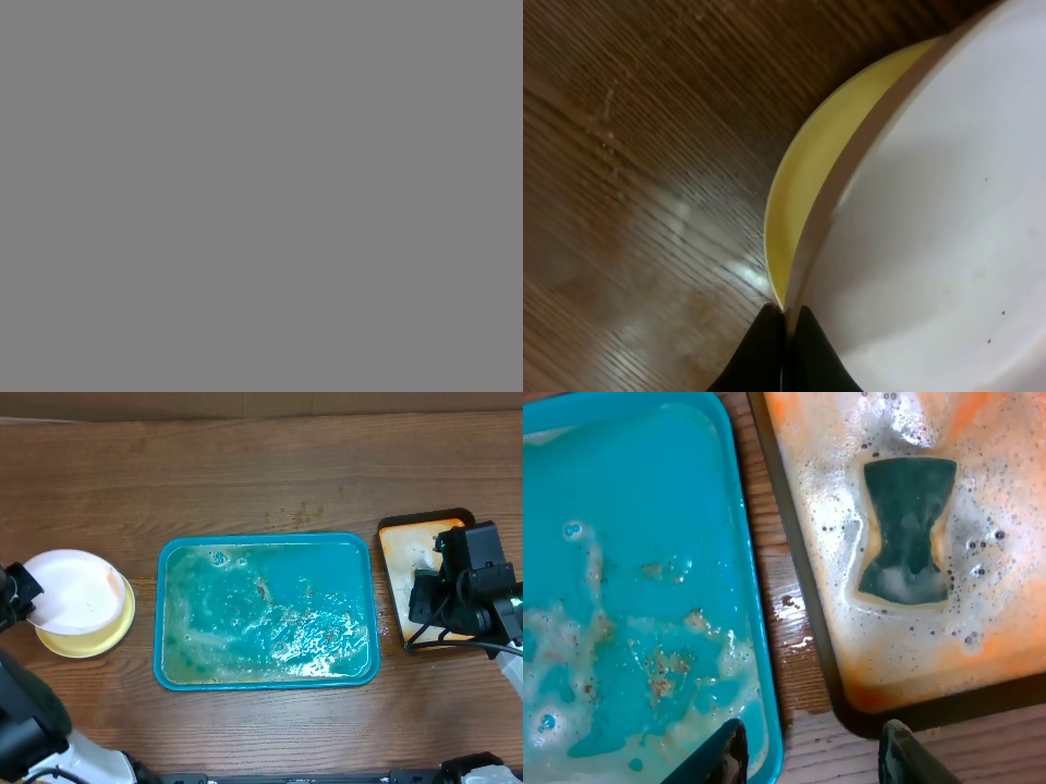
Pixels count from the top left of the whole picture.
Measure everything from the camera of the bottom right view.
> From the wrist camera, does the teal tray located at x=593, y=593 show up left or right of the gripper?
Left, that's it.
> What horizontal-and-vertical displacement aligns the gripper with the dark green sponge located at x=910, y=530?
Move 5.9 cm to the right and 1.4 cm up.
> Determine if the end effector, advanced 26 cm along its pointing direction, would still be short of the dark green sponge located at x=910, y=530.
No
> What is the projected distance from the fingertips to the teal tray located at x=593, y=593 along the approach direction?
Still 18.2 cm.
